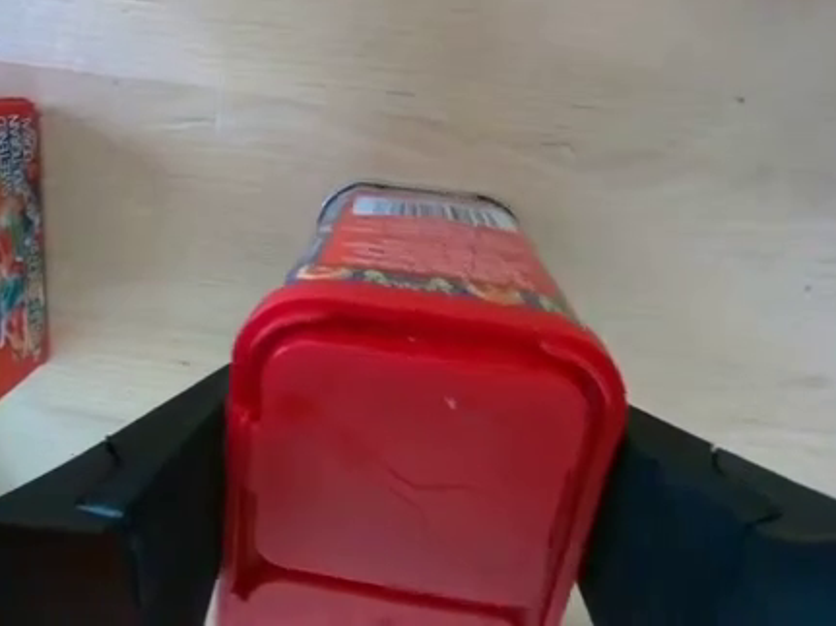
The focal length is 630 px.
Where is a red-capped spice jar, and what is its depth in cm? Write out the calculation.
Pixel: (427, 402)
Edges: (229, 401), (622, 420)
Apparent size = √((622 − 229)² + (420 − 401)²) = 393 px
Physical size ≈ 4.7 cm
Distance from the camera = focal length × physical size ÷ apparent size = 630 × 4.7 ÷ 393 = 7.5 cm
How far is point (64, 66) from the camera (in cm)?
14.7
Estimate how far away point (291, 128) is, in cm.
14.5
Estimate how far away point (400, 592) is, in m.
0.08
